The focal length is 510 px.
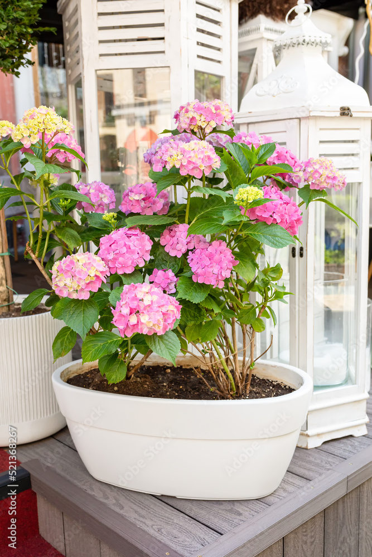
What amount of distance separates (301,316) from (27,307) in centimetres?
84

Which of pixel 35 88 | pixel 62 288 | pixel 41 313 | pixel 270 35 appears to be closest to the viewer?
pixel 62 288

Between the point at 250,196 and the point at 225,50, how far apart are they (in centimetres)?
117

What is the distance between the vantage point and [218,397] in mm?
1384

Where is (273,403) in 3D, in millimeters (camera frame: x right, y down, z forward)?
(211, 302, 1231)

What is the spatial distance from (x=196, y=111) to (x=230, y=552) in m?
1.03

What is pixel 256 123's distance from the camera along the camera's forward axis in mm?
1686

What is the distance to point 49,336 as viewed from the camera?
1.69m

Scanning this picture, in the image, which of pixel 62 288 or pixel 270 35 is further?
pixel 270 35

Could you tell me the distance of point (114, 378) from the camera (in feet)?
3.90

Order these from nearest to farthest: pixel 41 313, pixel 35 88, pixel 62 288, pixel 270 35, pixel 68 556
pixel 62 288, pixel 68 556, pixel 41 313, pixel 270 35, pixel 35 88

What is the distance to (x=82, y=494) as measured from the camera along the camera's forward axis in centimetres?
137

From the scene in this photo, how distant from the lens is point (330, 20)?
115 inches

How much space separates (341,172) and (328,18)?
6.26 ft

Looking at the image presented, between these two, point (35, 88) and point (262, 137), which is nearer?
point (262, 137)

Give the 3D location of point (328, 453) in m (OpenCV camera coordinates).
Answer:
(0.44, 0.55, 1.59)

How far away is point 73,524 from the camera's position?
4.50ft

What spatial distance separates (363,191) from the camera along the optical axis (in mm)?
1680

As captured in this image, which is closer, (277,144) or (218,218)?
(218,218)

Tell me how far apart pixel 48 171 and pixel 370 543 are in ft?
4.83

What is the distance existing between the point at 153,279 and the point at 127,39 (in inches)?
44.8

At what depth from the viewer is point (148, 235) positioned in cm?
121

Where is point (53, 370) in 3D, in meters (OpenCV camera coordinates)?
(-0.44, 0.31, 1.70)
